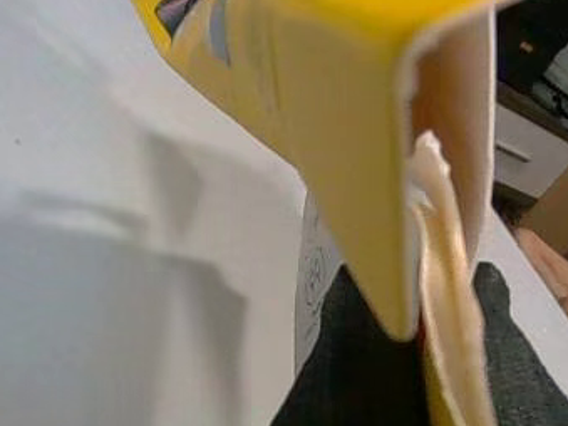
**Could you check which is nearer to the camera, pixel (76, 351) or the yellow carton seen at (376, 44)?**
That would be the yellow carton seen at (376, 44).

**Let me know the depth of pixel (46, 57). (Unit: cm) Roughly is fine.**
That's 33 centimetres.

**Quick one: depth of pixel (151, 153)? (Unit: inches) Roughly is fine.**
Maybe 12 inches.

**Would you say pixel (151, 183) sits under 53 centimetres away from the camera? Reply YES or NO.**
YES

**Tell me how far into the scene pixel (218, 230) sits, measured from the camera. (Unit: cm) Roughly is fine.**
I'd estimate 29 centimetres.

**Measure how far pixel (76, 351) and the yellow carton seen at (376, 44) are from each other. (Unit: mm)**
Just about 167 millimetres.

